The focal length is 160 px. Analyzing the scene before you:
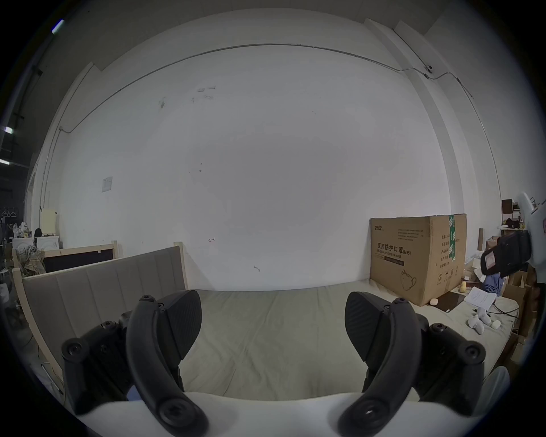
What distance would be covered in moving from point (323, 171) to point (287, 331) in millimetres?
1097

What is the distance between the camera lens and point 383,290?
86.8 cm

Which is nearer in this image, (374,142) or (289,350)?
(289,350)

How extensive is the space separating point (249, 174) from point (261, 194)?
18.5 cm

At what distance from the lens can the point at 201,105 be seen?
1.197m

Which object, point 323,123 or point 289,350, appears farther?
point 323,123

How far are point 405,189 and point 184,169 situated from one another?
79.04 inches

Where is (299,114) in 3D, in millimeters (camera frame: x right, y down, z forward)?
(221, -902, 1198)

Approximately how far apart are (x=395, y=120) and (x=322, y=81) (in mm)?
875

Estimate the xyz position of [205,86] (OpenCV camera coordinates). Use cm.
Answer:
(-70.8, -138.2, 120.6)

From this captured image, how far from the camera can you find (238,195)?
1179 millimetres

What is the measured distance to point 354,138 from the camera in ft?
3.919

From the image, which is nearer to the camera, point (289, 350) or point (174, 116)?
point (289, 350)

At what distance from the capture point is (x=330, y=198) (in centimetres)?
118.5

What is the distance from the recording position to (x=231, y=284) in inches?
45.60

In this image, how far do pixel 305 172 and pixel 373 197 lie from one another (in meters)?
0.616

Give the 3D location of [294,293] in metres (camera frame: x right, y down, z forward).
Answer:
(0.150, 0.522, 1.050)

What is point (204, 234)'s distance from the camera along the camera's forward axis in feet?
3.832

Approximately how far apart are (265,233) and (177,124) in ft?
4.327

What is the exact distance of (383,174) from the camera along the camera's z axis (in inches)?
46.80

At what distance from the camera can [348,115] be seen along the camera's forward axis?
119.9 centimetres
